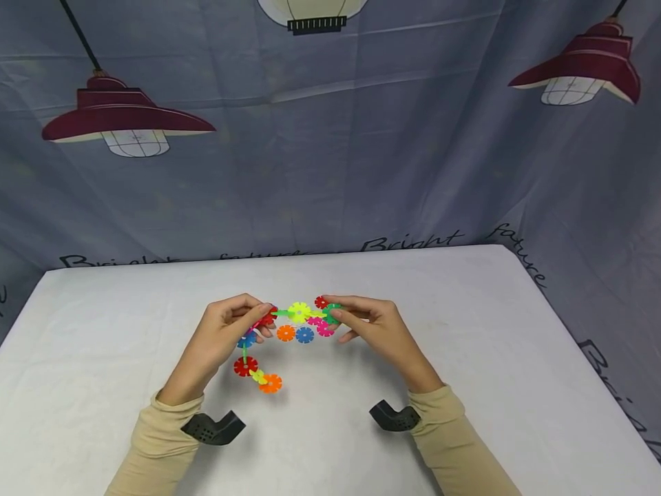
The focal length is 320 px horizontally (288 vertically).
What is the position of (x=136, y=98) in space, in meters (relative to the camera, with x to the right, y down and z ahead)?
(-0.224, -0.192, 0.360)

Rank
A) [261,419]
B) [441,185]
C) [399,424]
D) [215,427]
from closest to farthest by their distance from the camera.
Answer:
[215,427] → [399,424] → [261,419] → [441,185]

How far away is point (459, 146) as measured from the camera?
0.55m

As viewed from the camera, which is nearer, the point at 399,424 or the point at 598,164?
the point at 399,424

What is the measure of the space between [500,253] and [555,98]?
0.34 meters

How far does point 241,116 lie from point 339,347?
1.410 feet

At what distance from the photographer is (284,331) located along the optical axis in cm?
57.8

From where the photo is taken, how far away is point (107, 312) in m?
0.58

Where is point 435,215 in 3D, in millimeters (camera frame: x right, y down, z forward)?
(211, -72, 671)

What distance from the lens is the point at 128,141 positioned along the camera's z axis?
40.3cm

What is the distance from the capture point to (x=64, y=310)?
1.897 ft

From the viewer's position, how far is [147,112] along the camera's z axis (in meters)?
0.38

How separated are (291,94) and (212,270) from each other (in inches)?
16.80

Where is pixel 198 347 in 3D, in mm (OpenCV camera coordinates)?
(-158, 132, 379)

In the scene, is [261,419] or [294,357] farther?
[294,357]

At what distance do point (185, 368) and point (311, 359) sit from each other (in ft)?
0.77

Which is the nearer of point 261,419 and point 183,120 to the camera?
point 183,120

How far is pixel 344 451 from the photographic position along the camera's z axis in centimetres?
46.8

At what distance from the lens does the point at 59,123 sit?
14.48 inches

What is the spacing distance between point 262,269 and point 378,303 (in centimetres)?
32.1

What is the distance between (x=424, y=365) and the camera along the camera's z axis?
16.22 inches

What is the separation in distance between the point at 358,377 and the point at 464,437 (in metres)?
0.19

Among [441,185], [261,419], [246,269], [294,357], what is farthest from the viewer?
[246,269]
